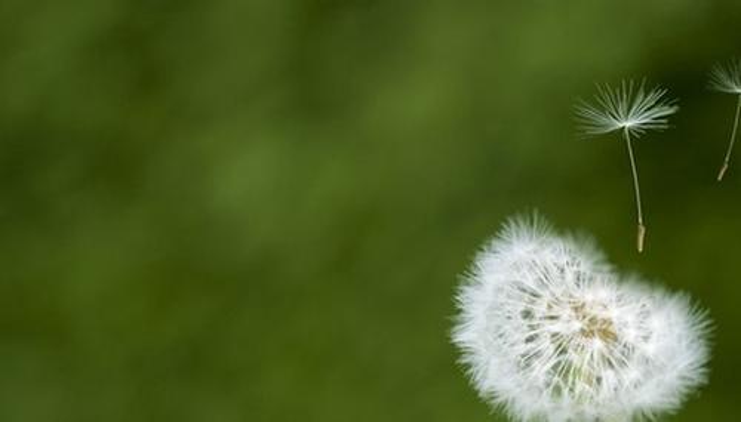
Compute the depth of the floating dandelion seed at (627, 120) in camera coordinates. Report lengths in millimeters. Roughly 237mm
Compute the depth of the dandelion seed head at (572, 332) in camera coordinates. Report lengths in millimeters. Roughly 214mm
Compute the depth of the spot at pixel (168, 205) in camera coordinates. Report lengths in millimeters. Roughly 263mm
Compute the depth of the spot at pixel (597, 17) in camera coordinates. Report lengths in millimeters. Roughly 252mm
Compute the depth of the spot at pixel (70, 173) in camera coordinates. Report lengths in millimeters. Roughly 266mm
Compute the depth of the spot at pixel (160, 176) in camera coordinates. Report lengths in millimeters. Roughly 263mm
